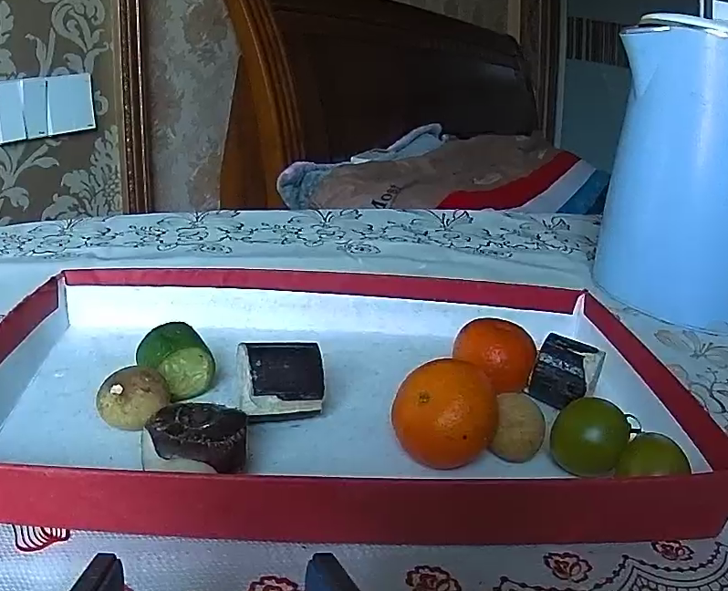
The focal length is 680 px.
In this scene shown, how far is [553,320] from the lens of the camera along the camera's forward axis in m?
0.408

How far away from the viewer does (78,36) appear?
0.919 metres

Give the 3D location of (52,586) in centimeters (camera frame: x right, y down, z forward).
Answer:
(-9.8, 9.3, 18.9)

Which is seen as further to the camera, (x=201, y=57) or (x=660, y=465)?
(x=201, y=57)

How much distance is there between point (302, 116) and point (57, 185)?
528mm

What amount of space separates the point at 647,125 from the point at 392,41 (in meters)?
1.318

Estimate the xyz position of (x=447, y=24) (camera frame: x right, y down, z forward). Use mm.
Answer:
(293, -855, 2037)

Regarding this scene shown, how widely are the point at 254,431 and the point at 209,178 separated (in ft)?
3.577

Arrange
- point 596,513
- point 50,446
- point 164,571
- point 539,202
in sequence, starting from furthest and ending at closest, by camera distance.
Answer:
1. point 539,202
2. point 50,446
3. point 596,513
4. point 164,571

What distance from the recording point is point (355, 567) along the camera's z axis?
21.6cm

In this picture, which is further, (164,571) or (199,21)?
(199,21)

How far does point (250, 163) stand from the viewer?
1283 mm

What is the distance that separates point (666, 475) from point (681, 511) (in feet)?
0.077

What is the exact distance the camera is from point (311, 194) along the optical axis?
4.013 ft

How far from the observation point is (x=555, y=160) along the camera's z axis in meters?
1.944

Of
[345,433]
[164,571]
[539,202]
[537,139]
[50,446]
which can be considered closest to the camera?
[164,571]

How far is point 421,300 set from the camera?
0.396 meters

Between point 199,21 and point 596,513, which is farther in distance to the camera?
point 199,21

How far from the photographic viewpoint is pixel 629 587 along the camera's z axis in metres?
0.218

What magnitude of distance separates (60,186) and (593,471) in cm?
90.4

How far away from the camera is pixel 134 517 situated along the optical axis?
0.210 meters

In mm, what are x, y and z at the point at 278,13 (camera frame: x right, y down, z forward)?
(-143, -562, 1270)

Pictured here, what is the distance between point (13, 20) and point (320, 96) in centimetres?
67.6
